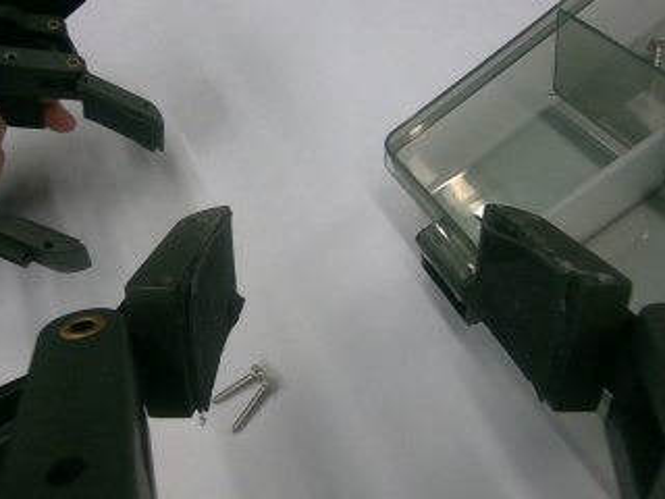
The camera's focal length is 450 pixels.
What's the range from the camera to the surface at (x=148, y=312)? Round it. 3 in
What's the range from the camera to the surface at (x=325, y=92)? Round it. 8 in
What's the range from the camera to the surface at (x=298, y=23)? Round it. 9 in
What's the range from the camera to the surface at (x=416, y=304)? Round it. 6 in
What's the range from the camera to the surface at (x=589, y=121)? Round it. 6 in
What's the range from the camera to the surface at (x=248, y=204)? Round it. 8 in
